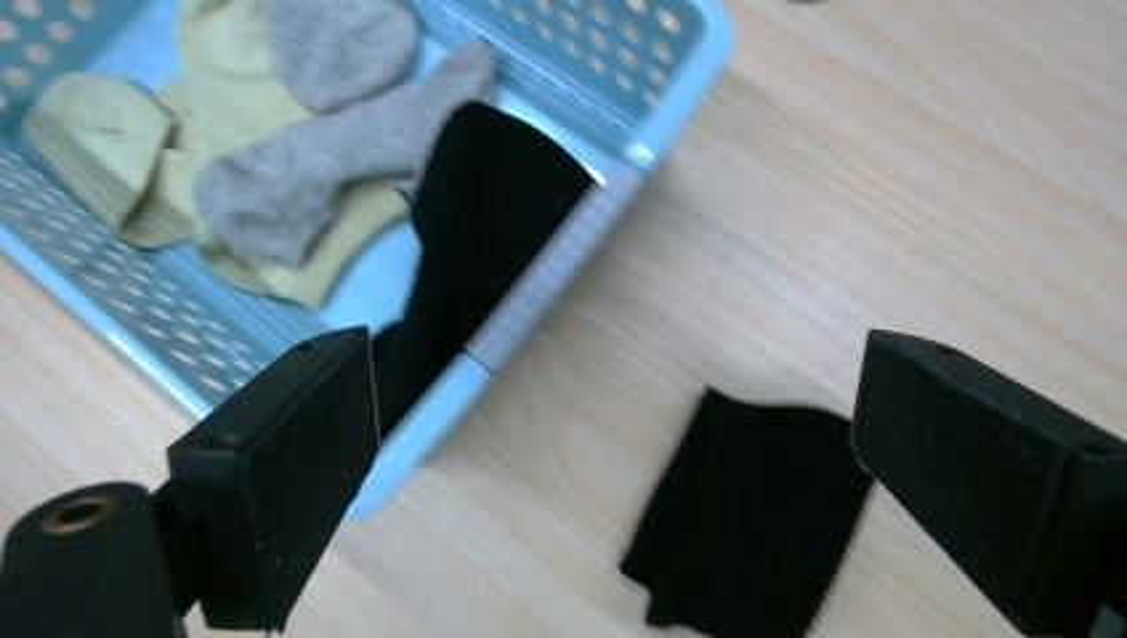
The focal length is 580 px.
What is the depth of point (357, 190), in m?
0.265
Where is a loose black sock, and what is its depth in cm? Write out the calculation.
Location: (750, 519)
Edge pixels: (659, 480), (837, 563)
Size in pixels = sqrt((837 - 659)**2 + (563 - 480)**2) = 196 px
Actual size ~ 7.9 cm
Depth = focal length * actual size / size in pixels = 580 * 7.9 / 196 = 23.4 cm
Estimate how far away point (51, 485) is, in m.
0.258
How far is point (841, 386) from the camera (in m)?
0.247
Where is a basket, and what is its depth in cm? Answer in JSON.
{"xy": [559, 267], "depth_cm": 17.8}
